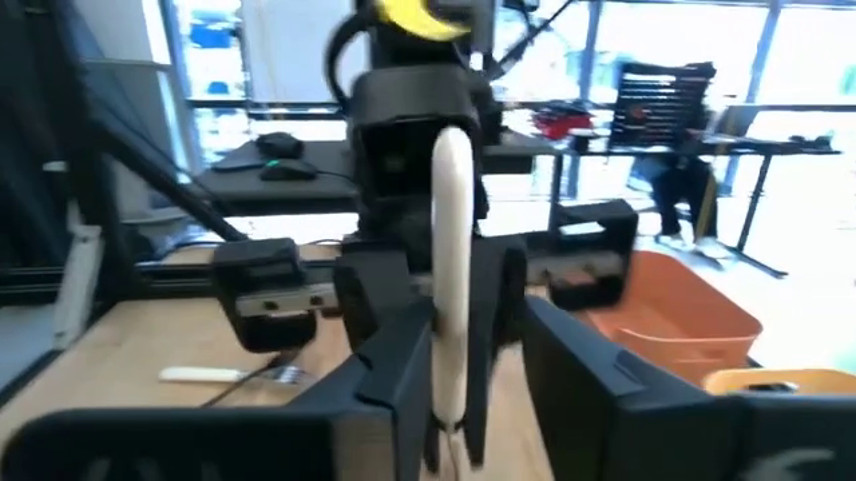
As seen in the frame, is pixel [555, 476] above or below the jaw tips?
below
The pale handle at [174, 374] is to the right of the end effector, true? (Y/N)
N
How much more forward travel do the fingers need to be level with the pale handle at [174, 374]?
~26.5 cm
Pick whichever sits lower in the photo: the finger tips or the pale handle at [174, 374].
the pale handle at [174, 374]
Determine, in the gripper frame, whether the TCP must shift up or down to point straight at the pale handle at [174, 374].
down
